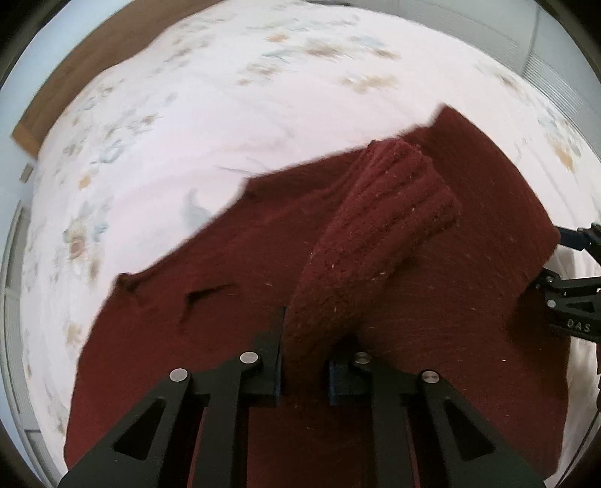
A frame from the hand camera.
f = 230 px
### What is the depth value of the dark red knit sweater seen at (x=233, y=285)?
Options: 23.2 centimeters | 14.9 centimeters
14.9 centimeters

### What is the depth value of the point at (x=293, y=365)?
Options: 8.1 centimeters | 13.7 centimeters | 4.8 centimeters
8.1 centimeters

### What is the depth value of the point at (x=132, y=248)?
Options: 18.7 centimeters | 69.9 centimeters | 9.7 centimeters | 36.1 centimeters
18.7 centimeters

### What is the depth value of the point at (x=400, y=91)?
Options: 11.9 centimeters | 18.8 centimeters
18.8 centimeters

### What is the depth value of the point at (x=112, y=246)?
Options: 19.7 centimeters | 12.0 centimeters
19.7 centimeters

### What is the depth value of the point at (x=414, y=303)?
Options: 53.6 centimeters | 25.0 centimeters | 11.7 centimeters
11.7 centimeters

